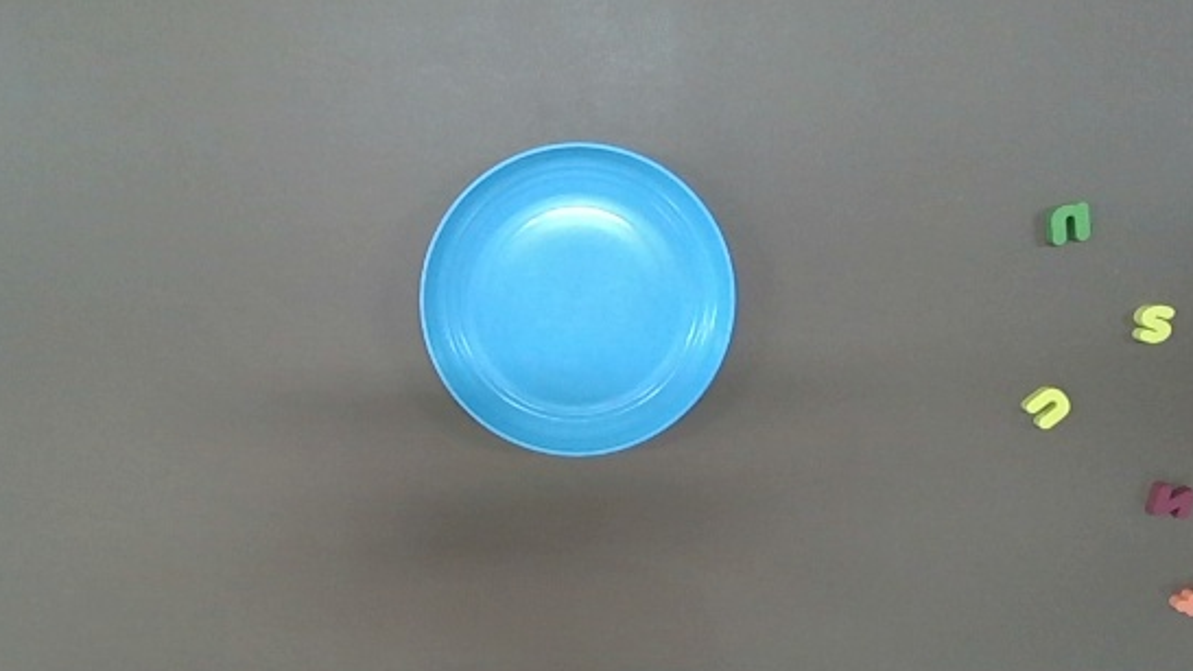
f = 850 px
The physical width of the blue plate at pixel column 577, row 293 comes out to 19.4 cm.
